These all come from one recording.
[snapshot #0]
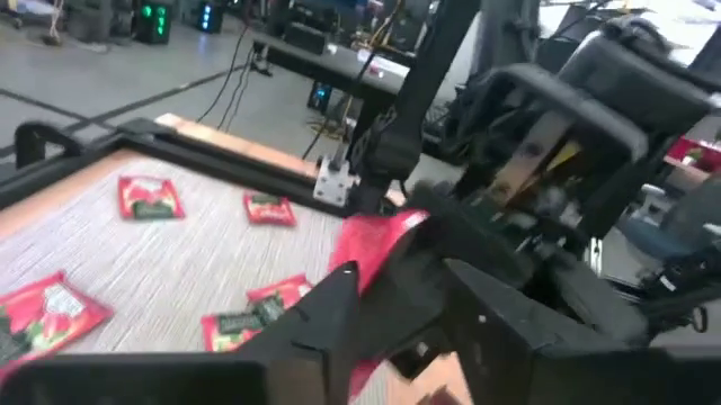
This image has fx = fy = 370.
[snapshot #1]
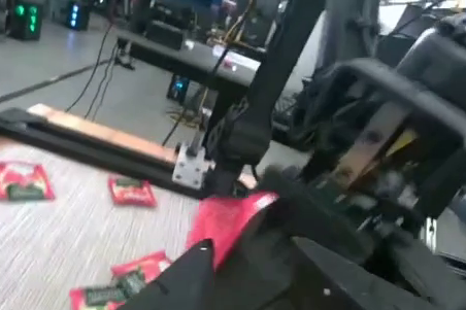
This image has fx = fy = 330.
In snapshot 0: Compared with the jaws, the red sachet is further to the left in the image.
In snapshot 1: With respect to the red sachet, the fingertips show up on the right side of the frame.
